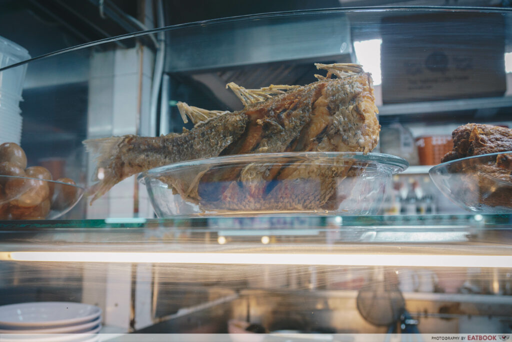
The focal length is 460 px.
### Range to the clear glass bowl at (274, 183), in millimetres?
427

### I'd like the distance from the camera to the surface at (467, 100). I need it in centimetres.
47.2

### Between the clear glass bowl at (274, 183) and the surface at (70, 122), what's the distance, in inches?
12.1

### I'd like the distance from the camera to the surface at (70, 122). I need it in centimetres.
58.8

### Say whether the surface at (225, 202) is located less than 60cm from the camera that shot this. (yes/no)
Yes.

